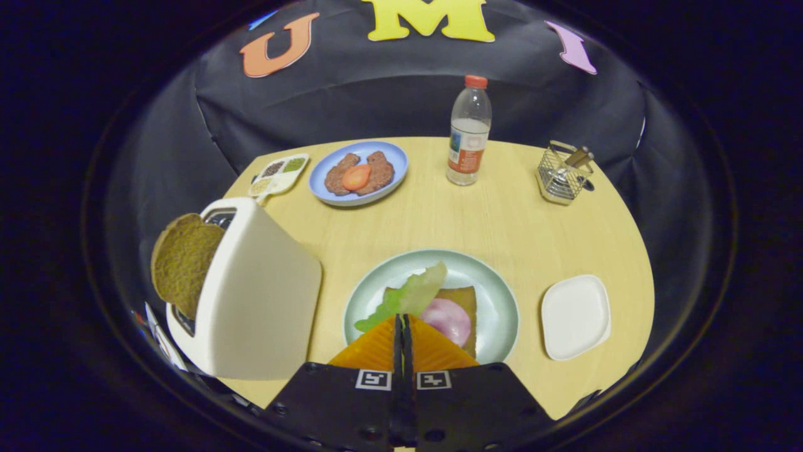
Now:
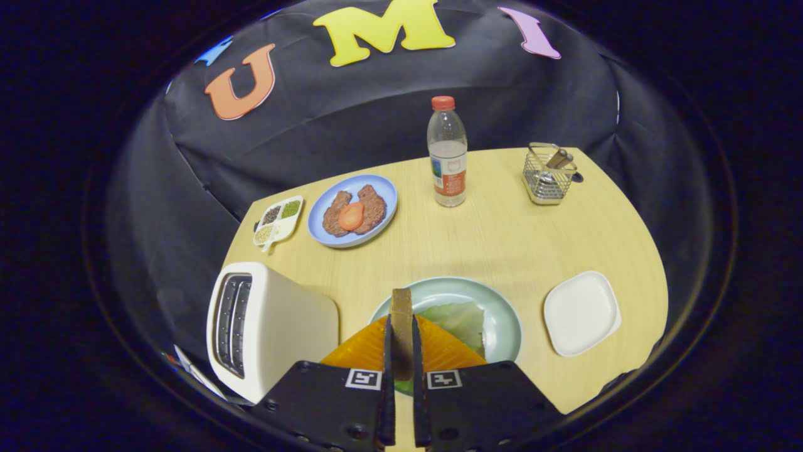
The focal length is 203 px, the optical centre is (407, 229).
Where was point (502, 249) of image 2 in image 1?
[506, 234]
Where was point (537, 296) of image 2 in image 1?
[537, 289]
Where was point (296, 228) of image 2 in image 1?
[296, 183]
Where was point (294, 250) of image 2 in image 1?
[289, 204]
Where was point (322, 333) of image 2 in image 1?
[299, 292]
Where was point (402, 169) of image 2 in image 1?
[416, 144]
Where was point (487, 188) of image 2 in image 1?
[500, 175]
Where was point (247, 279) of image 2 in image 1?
[231, 215]
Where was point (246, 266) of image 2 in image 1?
[235, 201]
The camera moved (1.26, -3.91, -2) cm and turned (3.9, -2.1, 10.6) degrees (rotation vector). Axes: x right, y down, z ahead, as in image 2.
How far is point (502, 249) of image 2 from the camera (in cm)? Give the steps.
Same point in image 1: (506, 234)
Lens distortion: too large to triangulate
Depth by eye ≈ 31.0 cm
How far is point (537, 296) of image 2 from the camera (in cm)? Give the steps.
Same point in image 1: (537, 289)
Lens distortion: too large to triangulate
Depth by eye ≈ 23.9 cm
